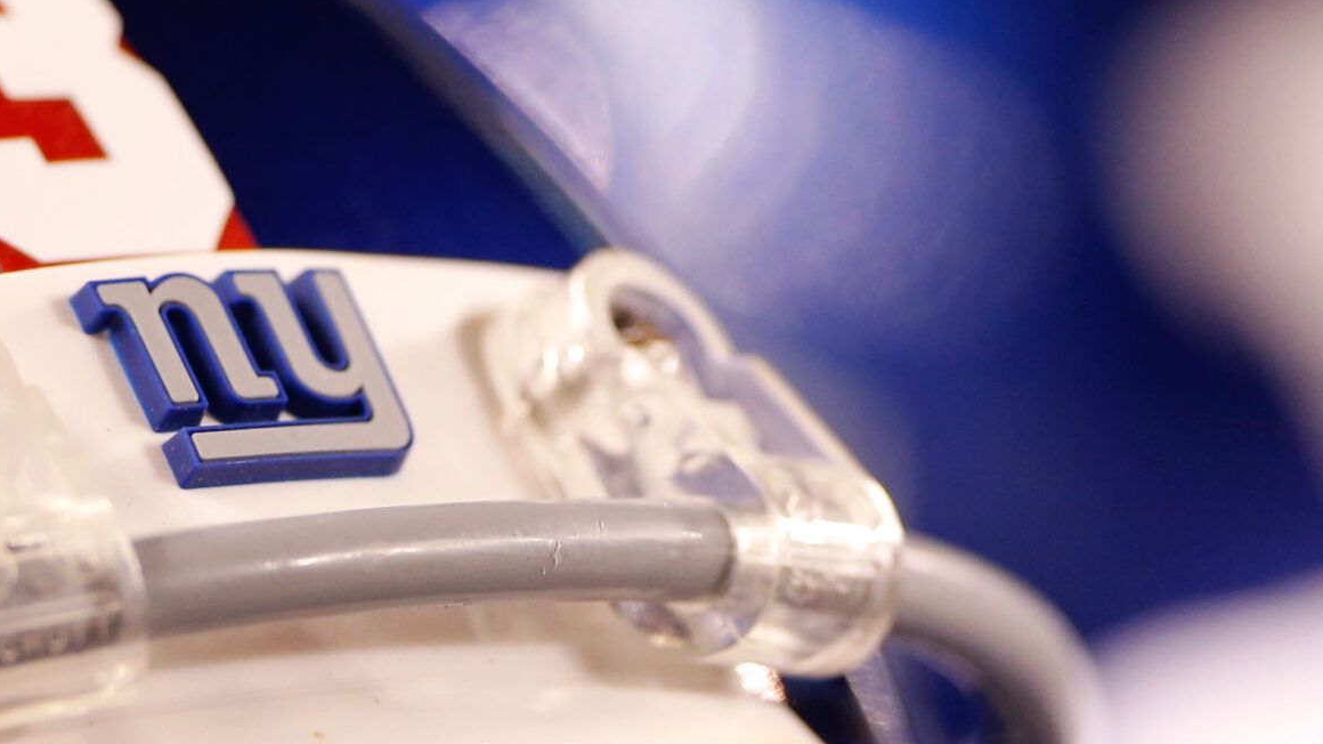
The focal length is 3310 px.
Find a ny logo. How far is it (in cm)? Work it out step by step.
Pixel: (254, 373)
Edge pixels: (74, 302), (412, 435)
Apparent span = √((412 - 74)² + (435 - 302)²) = 363 px
Real span ≈ 3.5 cm
Distance = focal length · real span / apparent span = 3310 · 3.5 / 363 = 31.9 cm
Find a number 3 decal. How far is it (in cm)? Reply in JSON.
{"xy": [14, 71], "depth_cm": 35.0}
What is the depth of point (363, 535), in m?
0.293
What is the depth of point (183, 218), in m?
0.341
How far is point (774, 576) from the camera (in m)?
0.315
